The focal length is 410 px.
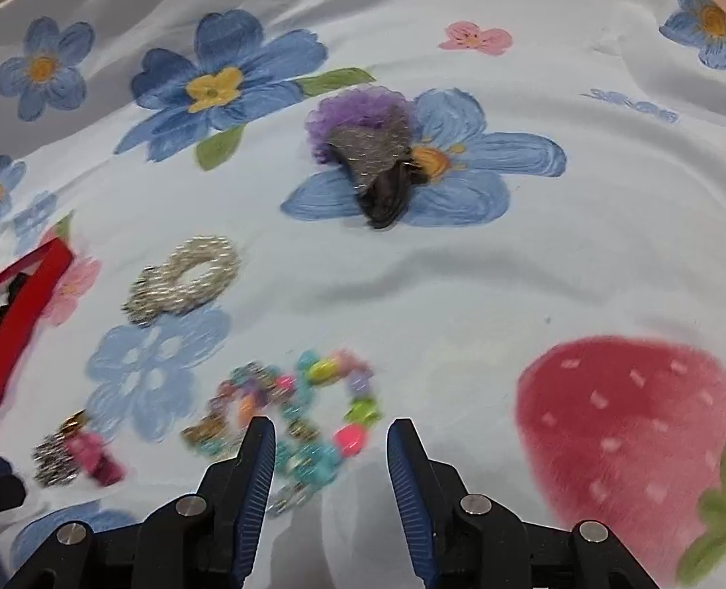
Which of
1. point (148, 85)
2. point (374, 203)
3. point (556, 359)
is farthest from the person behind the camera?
point (148, 85)

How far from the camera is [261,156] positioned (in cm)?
31.8

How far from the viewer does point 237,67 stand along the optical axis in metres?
0.437

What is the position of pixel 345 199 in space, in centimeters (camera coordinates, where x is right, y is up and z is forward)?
(-1.0, 5.8, 24.7)

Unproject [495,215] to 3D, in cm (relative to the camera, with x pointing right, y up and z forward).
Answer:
(6.8, 4.1, 19.9)

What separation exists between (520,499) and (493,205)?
0.476 feet

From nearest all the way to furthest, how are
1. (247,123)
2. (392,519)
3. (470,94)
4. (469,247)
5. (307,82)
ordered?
(392,519), (469,247), (470,94), (247,123), (307,82)

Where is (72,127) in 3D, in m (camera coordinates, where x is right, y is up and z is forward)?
(-0.421, 0.260, 0.455)

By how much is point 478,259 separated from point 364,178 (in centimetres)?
7.5

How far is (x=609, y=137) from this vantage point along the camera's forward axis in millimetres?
232

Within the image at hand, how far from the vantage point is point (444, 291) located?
182 mm

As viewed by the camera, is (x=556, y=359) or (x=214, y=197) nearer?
(x=556, y=359)

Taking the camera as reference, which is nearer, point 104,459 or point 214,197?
point 104,459

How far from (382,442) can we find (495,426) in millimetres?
41

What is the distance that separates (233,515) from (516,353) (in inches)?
4.77

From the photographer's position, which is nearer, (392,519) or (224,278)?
(392,519)

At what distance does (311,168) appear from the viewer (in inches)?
11.45

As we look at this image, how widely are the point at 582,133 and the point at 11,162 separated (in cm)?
76.4

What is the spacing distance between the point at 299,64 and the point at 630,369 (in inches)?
17.53

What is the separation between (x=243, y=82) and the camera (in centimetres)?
43.0

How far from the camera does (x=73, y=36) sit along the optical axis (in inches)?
15.05

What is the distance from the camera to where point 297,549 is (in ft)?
0.389

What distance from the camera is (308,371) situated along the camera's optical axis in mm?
173
